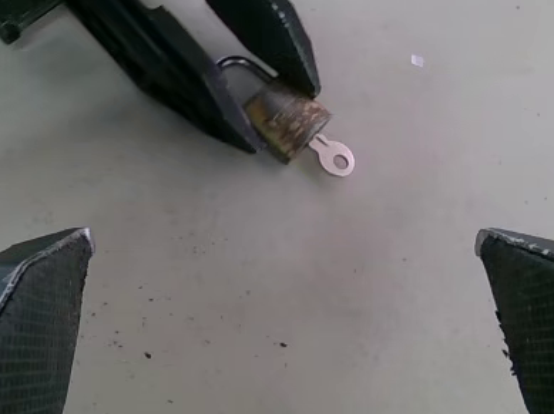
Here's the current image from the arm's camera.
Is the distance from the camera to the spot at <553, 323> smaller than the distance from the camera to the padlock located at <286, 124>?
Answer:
yes
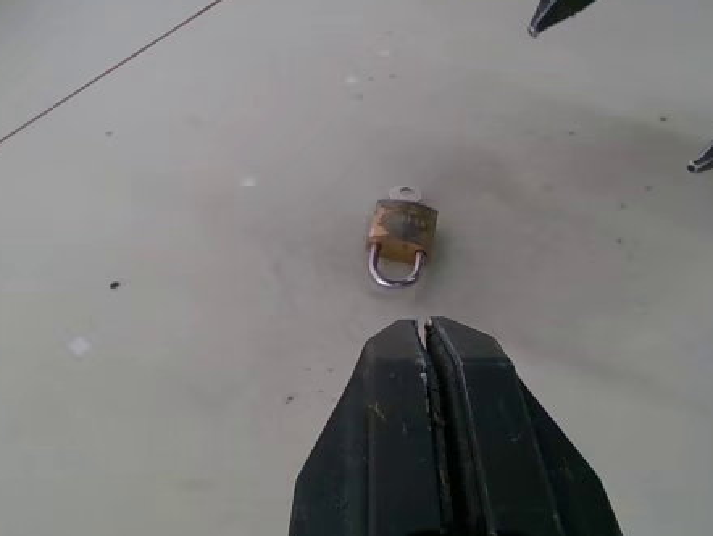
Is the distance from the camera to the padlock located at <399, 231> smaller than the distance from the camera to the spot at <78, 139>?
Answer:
yes
